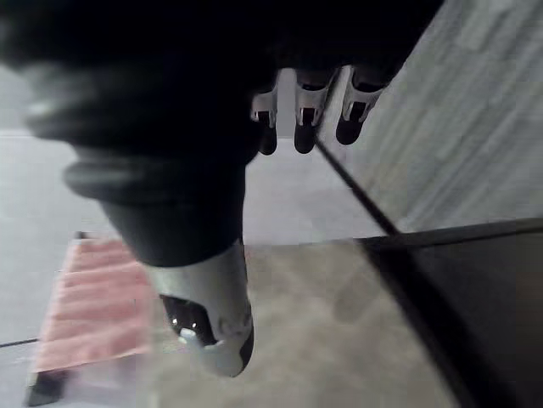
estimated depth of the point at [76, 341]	49.2 cm.
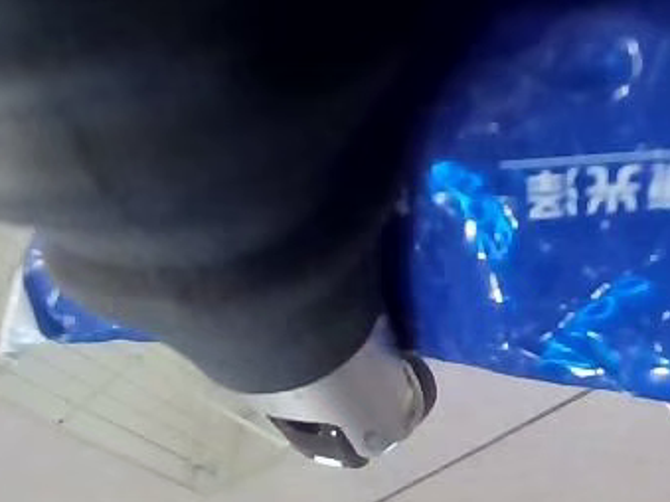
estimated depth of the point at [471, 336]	8.1 cm.
